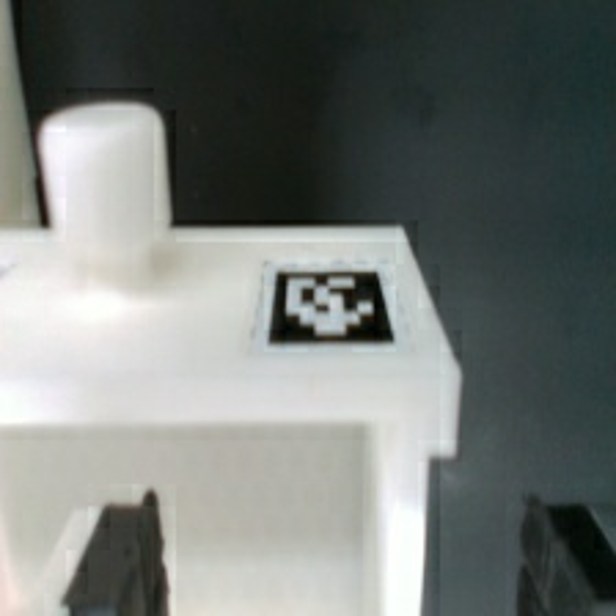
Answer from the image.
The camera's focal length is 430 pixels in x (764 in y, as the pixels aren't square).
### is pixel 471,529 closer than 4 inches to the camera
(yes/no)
no

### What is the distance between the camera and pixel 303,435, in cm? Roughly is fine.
11

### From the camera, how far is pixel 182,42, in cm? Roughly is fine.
14

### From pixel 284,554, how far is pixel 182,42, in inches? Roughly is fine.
4

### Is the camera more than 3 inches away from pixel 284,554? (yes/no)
yes

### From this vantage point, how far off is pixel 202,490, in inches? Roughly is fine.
4

